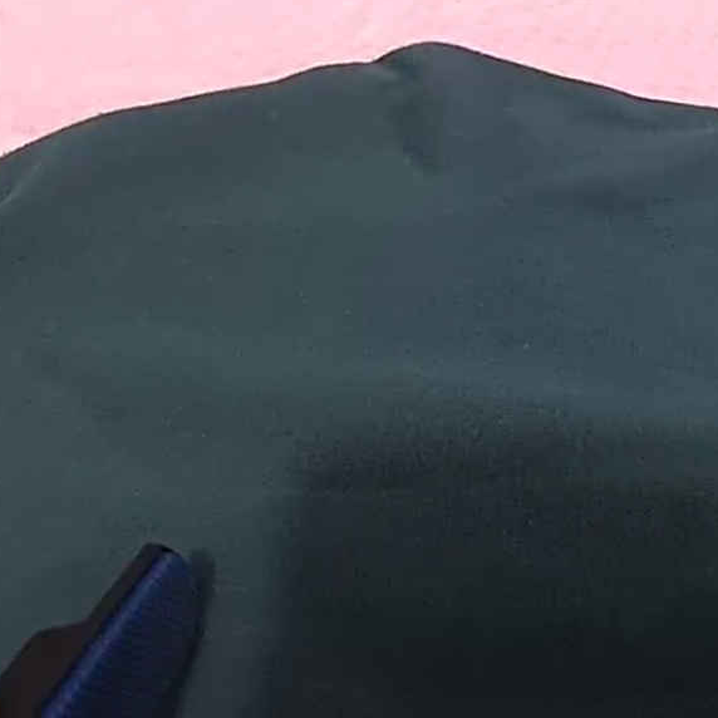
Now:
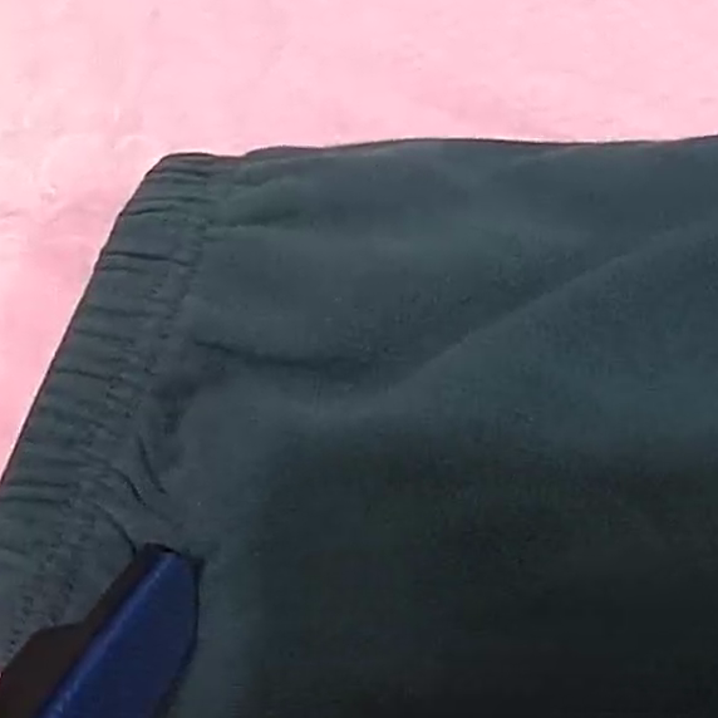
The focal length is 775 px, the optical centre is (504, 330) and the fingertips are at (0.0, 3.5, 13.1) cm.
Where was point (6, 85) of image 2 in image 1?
out of view
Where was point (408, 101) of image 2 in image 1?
[3, 131]
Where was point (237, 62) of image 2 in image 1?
out of view
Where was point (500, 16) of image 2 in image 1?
[81, 41]
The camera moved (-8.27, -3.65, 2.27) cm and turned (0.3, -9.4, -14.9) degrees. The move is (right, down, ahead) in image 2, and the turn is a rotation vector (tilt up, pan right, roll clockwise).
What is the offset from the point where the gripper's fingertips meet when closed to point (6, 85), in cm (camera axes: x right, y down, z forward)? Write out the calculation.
Match in image 1: out of view, so can't triangulate
Depth ≈ 21.0 cm
Right of the camera ≈ -16.6 cm
Down from the camera ≈ -8.1 cm
Offset = (right, down, depth) - fingertips = (-16.6, -8.1, 21.0) - (0.0, 3.5, 13.1) = (-16.6, -11.6, 7.9) cm
Between the fingers? no
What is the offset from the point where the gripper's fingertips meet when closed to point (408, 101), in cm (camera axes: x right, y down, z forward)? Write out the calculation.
Match in image 1: (3, 131)
Lens distortion: too large to triangulate
Depth ≈ 21.4 cm
Right of the camera ≈ -2.7 cm
Down from the camera ≈ -6.6 cm
Offset = (right, down, depth) - fingertips = (-2.7, -6.6, 21.4) - (0.0, 3.5, 13.1) = (-2.7, -10.1, 8.3) cm
Between the fingers? no
